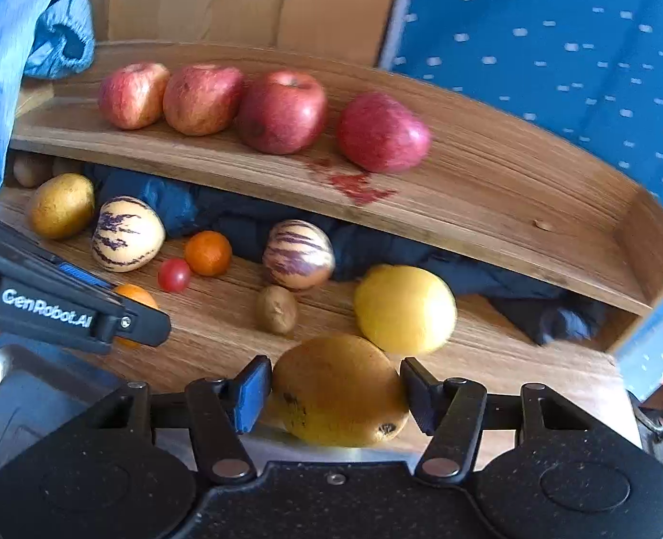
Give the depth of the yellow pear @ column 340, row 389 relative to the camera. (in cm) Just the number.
11.8
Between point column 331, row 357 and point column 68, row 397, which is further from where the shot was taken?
point column 68, row 397
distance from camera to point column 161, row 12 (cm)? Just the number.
25.8
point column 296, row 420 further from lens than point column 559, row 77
Nope
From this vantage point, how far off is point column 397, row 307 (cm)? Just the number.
20.3
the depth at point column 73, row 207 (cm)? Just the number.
21.9
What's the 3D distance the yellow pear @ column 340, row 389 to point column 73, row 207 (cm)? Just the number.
24.2
